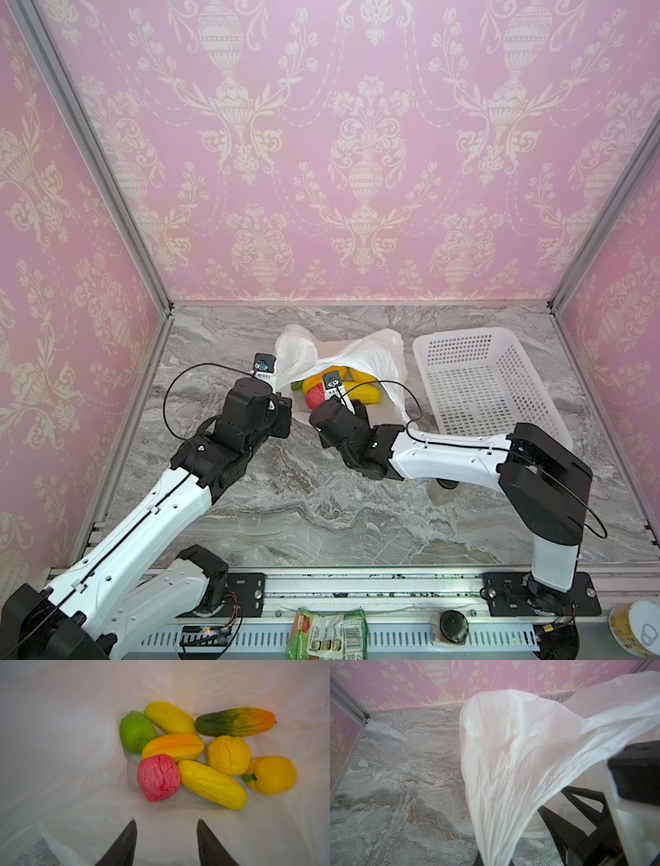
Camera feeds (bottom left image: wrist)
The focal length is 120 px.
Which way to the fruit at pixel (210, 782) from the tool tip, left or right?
Right, no doubt.
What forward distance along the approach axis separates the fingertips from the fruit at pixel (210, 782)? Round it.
Roughly 8 centimetres.
